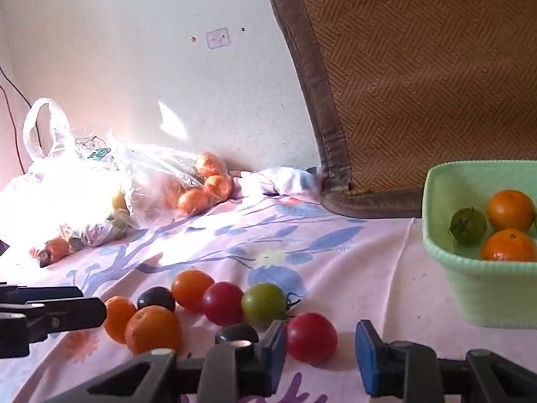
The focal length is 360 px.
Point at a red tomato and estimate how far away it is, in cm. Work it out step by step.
Pixel: (312, 337)
Edge pixels: (312, 312), (313, 365)
Size in the image = sqrt((313 - 312)^2 + (365 - 312)^2) = 53 px
Real size: about 2.8 cm
Depth = focal length * real size / size in the image = 360 * 2.8 / 53 = 19.0 cm
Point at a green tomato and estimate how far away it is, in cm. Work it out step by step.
Pixel: (264, 304)
Edge pixels: (244, 314), (285, 294)
Size in the image = sqrt((285 - 244)^2 + (314 - 294)^2) = 46 px
Real size: about 2.7 cm
Depth = focal length * real size / size in the image = 360 * 2.7 / 46 = 21.1 cm
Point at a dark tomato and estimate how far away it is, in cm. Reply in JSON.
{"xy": [156, 298], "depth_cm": 23.0}
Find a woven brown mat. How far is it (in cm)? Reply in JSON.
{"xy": [462, 61], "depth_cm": 30.7}
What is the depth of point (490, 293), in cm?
15.9
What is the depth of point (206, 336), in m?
0.215
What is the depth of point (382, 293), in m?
0.224
